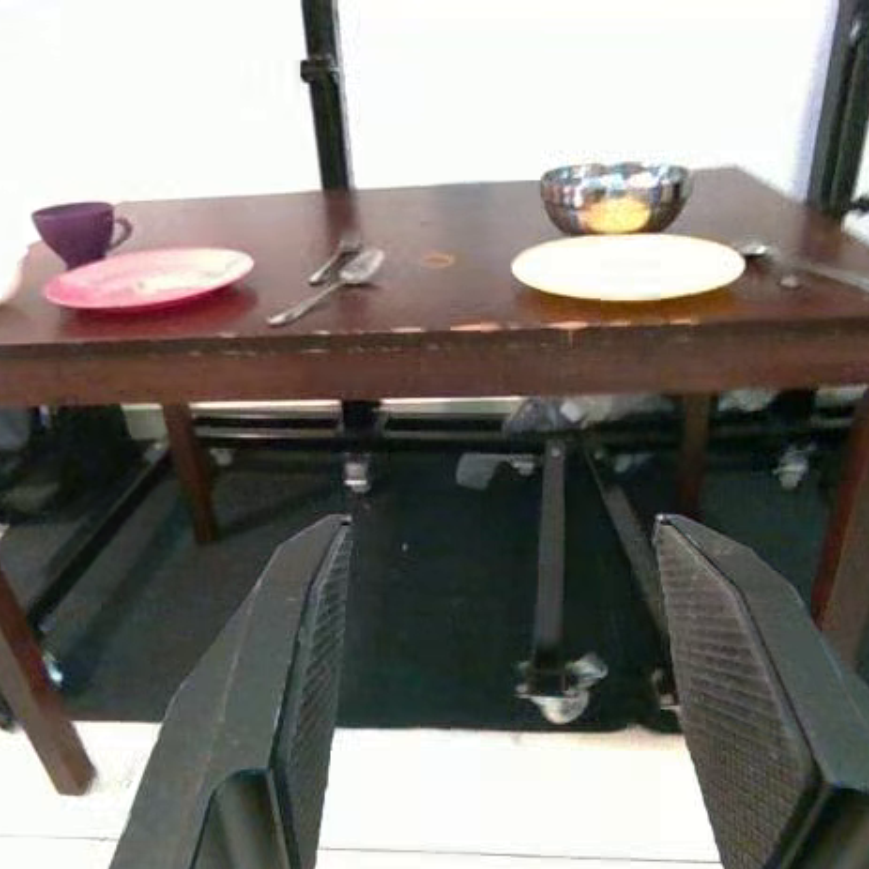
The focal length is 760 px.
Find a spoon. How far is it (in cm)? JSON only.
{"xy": [359, 271], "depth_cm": 74.1}
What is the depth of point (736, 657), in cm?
8.1
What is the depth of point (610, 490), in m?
1.300
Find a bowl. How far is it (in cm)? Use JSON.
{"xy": [594, 198], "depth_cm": 72.5}
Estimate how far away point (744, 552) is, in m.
0.092
